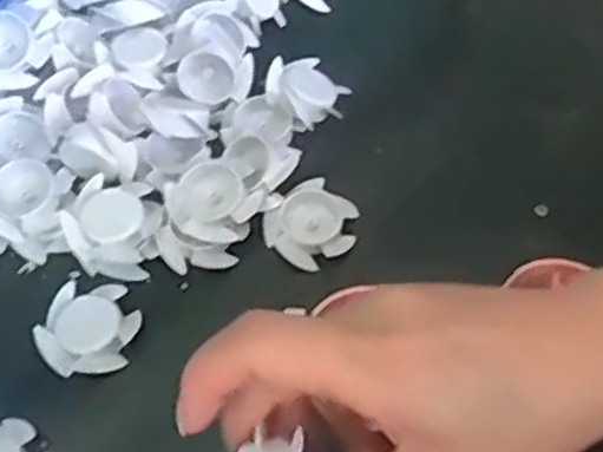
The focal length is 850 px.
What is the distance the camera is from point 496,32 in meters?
0.448

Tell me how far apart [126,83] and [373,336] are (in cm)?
22.2

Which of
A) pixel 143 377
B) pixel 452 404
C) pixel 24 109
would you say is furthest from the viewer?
pixel 24 109

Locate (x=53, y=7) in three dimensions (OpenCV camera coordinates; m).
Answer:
(-0.119, -0.105, 0.417)

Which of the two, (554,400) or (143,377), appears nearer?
(554,400)

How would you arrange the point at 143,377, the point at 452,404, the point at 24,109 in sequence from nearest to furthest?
the point at 452,404, the point at 143,377, the point at 24,109

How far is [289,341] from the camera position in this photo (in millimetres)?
239

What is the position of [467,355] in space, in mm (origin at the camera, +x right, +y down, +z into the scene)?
(47, 37, 242)

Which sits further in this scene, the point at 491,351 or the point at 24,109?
the point at 24,109

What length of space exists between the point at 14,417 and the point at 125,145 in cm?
12.6

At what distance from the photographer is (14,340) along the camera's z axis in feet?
1.205

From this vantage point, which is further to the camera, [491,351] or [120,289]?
[120,289]

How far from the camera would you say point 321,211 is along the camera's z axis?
1.289 ft

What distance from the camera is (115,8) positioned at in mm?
408

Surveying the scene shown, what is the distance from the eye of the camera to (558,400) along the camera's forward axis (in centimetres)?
24.9

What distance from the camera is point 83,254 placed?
0.369m

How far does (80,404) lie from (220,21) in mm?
194

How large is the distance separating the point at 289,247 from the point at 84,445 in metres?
0.118

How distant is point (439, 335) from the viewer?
24.2 centimetres

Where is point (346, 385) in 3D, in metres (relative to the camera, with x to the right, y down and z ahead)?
(0.012, 0.044, 0.237)

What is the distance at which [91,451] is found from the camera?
0.350 meters

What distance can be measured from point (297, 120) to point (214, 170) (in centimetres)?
5.0

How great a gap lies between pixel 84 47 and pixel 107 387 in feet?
0.549
